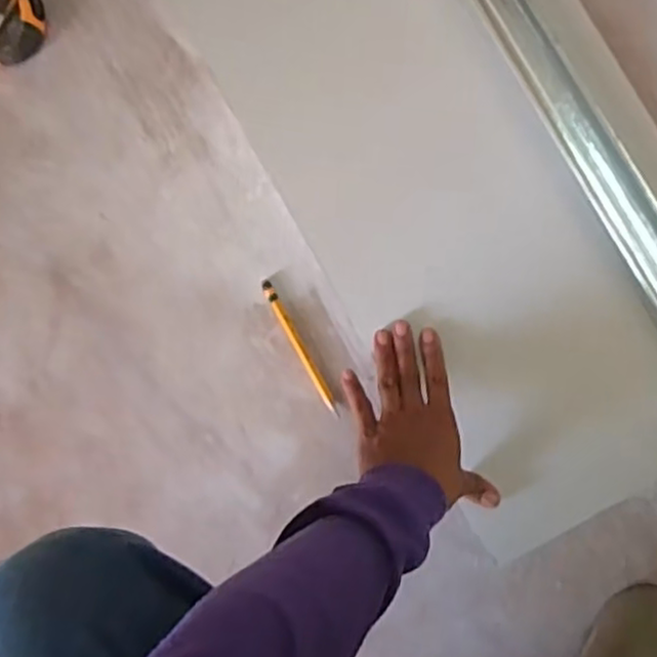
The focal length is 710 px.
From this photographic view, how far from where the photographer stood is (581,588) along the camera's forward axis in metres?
0.614

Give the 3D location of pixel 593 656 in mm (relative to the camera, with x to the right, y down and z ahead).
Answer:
(223, 275, 571)

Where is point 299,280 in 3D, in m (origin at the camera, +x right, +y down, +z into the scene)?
(-0.025, -0.045, 0.670)

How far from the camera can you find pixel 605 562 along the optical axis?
0.609 meters

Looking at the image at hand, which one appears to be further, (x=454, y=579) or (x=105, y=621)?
(x=454, y=579)

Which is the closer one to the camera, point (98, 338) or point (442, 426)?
point (442, 426)

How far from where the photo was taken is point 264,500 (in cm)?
67.9

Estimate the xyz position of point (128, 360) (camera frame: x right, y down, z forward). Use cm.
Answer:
(-19.0, 3.1, 70.8)

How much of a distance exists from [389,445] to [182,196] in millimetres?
312

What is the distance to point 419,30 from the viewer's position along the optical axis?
64.1 cm

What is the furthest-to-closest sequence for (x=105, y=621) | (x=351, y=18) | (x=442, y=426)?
1. (x=351, y=18)
2. (x=442, y=426)
3. (x=105, y=621)

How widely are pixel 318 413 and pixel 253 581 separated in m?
0.285

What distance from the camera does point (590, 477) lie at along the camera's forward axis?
60.9 centimetres

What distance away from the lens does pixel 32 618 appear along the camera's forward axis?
38.7 cm

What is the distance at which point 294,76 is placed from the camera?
0.666 metres

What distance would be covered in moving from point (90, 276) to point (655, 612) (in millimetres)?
598

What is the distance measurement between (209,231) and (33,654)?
1.338 feet

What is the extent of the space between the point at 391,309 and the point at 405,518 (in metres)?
0.221

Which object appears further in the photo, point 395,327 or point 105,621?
point 395,327

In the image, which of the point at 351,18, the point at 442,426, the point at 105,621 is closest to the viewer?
the point at 105,621

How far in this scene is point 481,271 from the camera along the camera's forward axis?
24.92 inches

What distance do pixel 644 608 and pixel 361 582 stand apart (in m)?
0.310

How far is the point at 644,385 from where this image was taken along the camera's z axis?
0.596 metres
